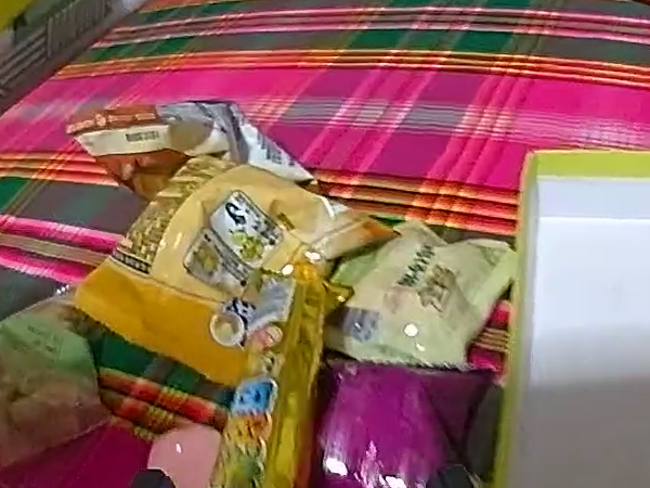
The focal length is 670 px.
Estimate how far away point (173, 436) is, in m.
0.189
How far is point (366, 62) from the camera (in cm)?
41.5
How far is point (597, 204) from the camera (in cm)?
24.9
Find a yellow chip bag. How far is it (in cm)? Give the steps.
Position in the image: (180, 285)
Edges: (157, 351), (297, 185)
Apparent size = sqrt((297 - 157)**2 + (351 - 185)**2) = 217 px
True size ~ 8.2 cm
Distance = focal length * true size / apparent size = 670 * 8.2 / 217 = 25.3 cm
